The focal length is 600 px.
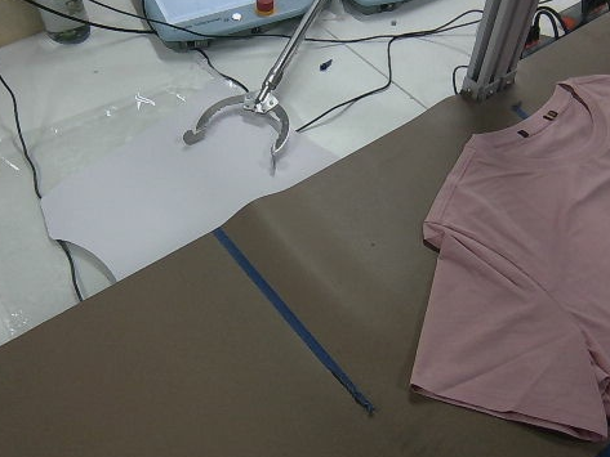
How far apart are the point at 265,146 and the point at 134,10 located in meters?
0.40

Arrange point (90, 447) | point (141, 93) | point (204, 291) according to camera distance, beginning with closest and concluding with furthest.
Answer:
point (90, 447) < point (204, 291) < point (141, 93)

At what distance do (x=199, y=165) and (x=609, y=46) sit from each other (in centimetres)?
58.6

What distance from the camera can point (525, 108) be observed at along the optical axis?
75.2 centimetres

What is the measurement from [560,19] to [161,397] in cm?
87.7

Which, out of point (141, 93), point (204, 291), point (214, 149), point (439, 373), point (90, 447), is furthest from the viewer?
point (141, 93)

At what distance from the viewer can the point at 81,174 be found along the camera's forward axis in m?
0.81

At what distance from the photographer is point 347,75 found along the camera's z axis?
0.96 meters

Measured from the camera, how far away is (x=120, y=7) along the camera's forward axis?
3.455 feet

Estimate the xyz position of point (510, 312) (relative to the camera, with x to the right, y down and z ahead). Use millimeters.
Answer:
(197, 81, 572)

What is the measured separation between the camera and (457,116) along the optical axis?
74.2 cm

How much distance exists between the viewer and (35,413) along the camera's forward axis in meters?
0.51

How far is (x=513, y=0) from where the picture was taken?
65.1cm

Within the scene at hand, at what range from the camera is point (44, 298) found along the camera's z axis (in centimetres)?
69.6

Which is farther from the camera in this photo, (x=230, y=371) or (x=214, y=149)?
(x=214, y=149)

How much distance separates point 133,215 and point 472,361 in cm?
45.7

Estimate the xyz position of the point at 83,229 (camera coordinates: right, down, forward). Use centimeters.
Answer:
(-27.6, 0.2, 75.2)

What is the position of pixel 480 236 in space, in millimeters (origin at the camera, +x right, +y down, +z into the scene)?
(184, 8, 628)

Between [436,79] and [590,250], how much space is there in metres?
0.43

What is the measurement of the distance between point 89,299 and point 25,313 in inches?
6.27

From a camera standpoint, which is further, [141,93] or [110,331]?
[141,93]

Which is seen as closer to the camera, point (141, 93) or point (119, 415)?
point (119, 415)

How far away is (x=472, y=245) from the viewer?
61.9 cm
